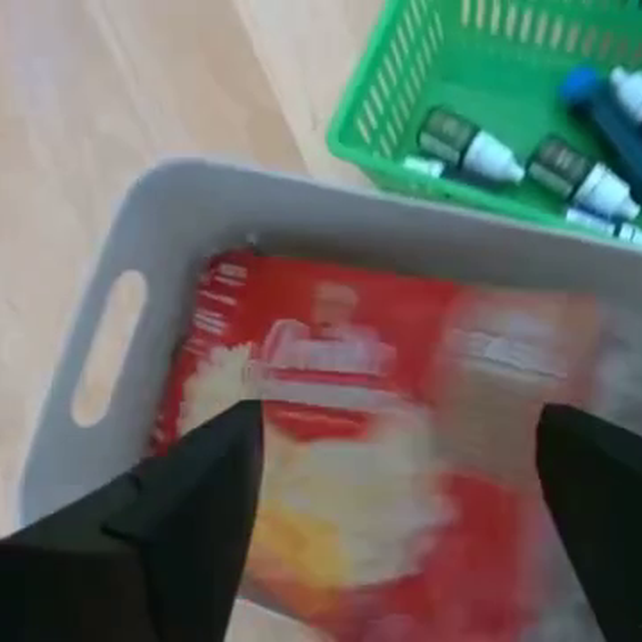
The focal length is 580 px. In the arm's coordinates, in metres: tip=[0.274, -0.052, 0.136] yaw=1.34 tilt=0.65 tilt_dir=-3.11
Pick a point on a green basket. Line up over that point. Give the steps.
Green basket: pixel (475, 56)
Going straight down, the gripper lands at: (430, 455)
Gap right in the image ≈ 0.028 m
Gap up in the image ≈ 0.182 m
Image right, in the arm's axes = (cos(yaw), sin(yaw)) = (cos(1.34), sin(1.34)) = (0.229, 0.973)
Image up, in the arm's axes = (-sin(yaw), cos(yaw)) = (-0.973, 0.229)
Move = gap right * image right + gap up * image up = 0.028 * (0.229, 0.973) + 0.182 * (-0.973, 0.229) = (-0.171, 0.069) m
Target = tip + move = (0.274, -0.052) + (-0.171, 0.069) = (0.103, 0.017) m
Distance to move = sqrt((-0.171)^2 + 0.069^2) = 0.184 m
Lined up to begin with (within 0.02 m)? 0.184 >= 0.02, so no
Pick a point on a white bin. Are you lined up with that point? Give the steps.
White bin: pixel (202, 205)
Going straight down, the gripper lands at: (430, 455)
Gap right in the image ≈ -0.074 m
Gap up in the image ≈ 0.084 m
Image right, in the arm's axes = (cos(yaw), sin(yaw)) = (cos(1.34), sin(1.34)) = (0.229, 0.973)
Image up, in the arm's axes = (-sin(yaw), cos(yaw)) = (-0.973, 0.229)
Move = gap right * image right + gap up * image up = -0.074 * (0.229, 0.973) + 0.084 * (-0.973, 0.229) = (-0.099, -0.053) m
Target = tip + move = (0.274, -0.052) + (-0.099, -0.053) = (0.175, -0.105) m
Distance to move = sqrt((-0.099)^2 + (-0.053)^2) = 0.112 m
Lined up (within 0.02 m)? 0.112 >= 0.02, so no
